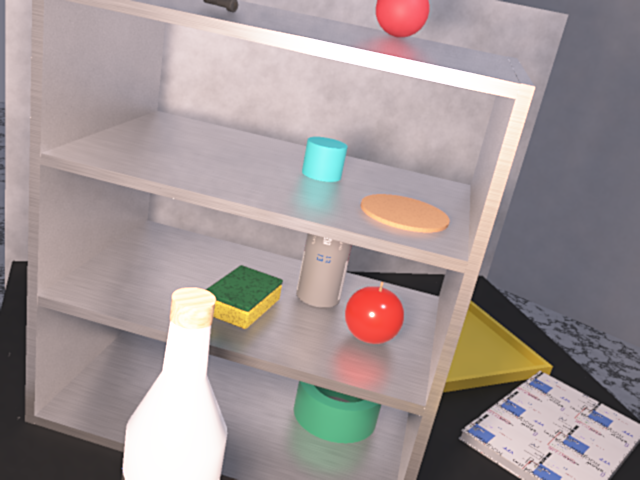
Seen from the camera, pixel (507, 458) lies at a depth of 827 mm.
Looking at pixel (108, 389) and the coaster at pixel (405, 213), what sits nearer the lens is the coaster at pixel (405, 213).
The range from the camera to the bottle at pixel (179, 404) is 476 mm.
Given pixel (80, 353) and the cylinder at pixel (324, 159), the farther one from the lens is pixel (80, 353).
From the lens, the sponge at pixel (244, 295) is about 714 mm away.
